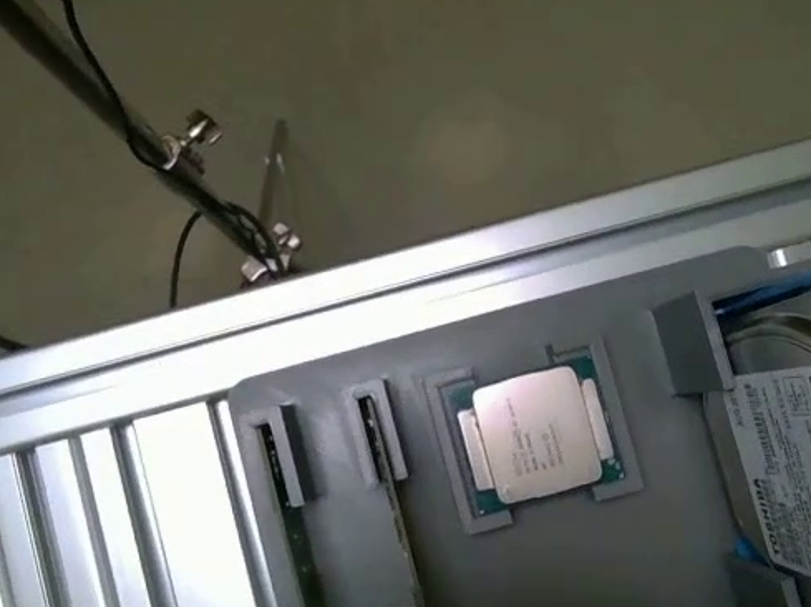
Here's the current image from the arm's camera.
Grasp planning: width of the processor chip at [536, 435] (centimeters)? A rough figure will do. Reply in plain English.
Width-wise, the processor chip at [536, 435] comes in at 4cm.

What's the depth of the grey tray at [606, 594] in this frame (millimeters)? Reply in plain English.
The distance from the camera to the grey tray at [606, 594] is 235mm.

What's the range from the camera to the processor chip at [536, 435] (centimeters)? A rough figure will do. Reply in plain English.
In camera coordinates, the processor chip at [536, 435] has a depth of 23cm.

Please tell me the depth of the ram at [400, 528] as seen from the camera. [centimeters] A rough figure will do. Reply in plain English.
Relative to the camera, the ram at [400, 528] sits at a depth of 22cm.

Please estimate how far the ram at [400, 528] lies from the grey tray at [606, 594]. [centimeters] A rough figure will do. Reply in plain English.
The distance of the ram at [400, 528] from the grey tray at [606, 594] is about 8cm.

